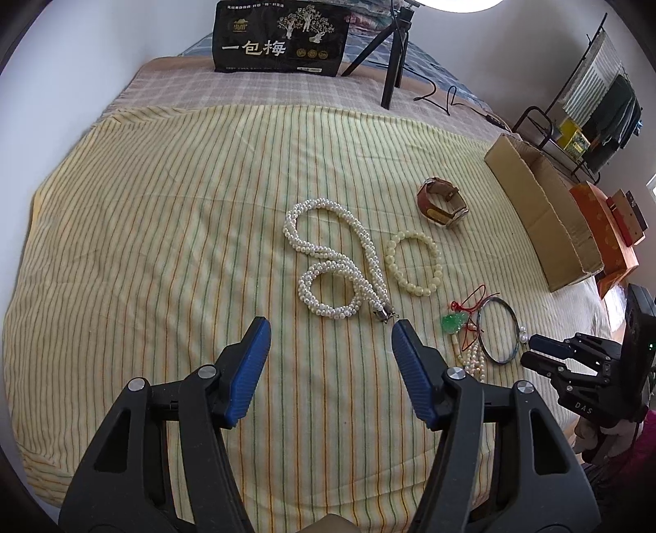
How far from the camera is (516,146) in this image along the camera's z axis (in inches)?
12.91

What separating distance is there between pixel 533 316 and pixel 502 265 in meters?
0.076

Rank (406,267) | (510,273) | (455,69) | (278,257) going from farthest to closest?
(455,69) → (510,273) → (406,267) → (278,257)

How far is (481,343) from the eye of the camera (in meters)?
0.186

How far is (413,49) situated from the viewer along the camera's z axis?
89.4 centimetres

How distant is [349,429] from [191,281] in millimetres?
150

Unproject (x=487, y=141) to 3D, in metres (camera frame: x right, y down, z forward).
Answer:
(0.330, -0.245, 0.410)

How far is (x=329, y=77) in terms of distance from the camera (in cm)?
37.9

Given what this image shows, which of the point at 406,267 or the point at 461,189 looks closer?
the point at 406,267

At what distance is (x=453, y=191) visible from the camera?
25.2 centimetres

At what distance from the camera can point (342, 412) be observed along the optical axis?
14.6cm

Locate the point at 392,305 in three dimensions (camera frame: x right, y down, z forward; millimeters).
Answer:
(48, 35, 186)

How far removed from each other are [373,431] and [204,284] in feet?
0.514

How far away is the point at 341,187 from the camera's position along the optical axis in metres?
0.235

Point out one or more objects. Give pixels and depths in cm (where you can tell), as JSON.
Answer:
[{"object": "black printed bag", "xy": [281, 39]}, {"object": "tripod", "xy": [393, 57], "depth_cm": 31.2}, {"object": "cream bead bracelet", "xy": [413, 262]}, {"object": "checked sheet", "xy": [230, 88], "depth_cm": 29.5}, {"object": "bed", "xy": [262, 82], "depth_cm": 32.1}, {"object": "yellow striped cloth", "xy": [163, 229], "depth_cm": 17.3}]

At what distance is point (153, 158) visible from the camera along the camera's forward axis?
202 millimetres

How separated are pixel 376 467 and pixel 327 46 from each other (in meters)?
0.557

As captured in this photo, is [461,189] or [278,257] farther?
[461,189]
